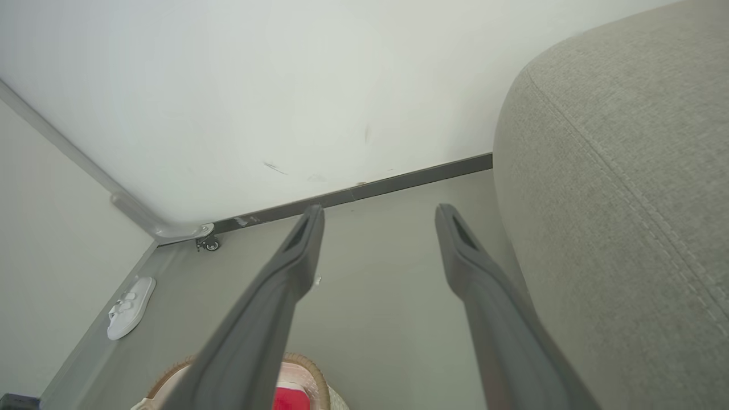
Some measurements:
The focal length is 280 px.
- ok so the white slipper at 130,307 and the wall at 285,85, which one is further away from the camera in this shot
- The white slipper is further away.
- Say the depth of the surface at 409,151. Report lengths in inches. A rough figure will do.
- 26 in or so.
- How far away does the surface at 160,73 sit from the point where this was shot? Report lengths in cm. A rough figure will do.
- That's 55 cm.
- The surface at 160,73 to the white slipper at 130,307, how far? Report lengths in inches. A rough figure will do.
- Best guess: 24 in.
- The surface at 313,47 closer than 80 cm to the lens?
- yes
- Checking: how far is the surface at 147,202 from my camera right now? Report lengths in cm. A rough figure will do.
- Depth: 82 cm.
